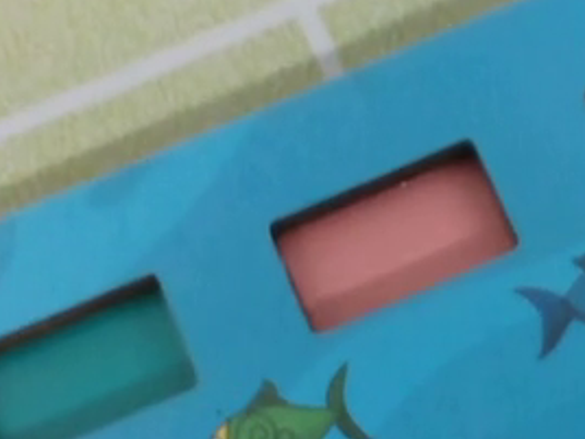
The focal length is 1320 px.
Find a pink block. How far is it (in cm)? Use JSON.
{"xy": [433, 226], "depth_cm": 15.9}
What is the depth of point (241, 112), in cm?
16.7
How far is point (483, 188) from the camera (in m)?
0.159
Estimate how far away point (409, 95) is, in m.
0.159
